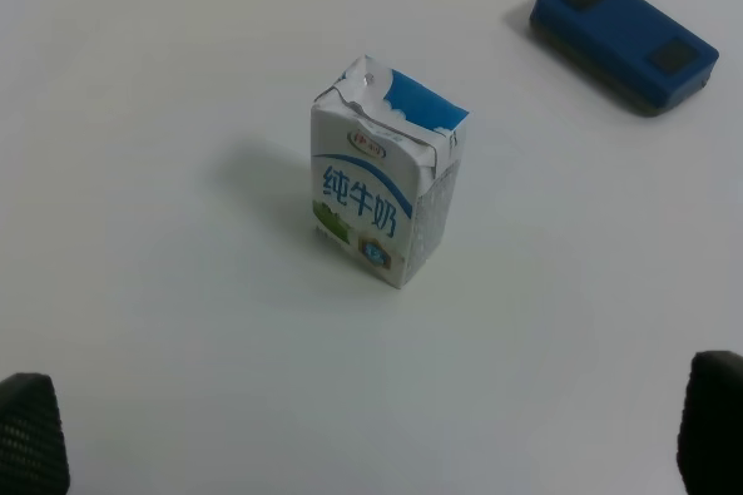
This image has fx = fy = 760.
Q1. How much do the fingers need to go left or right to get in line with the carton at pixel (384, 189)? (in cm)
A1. Right: 1.6 cm.

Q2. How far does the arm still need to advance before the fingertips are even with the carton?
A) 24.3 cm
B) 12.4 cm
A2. A

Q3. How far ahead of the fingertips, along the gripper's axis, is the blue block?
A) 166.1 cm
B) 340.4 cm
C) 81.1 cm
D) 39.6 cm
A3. D

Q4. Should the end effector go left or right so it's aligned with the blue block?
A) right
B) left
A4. A

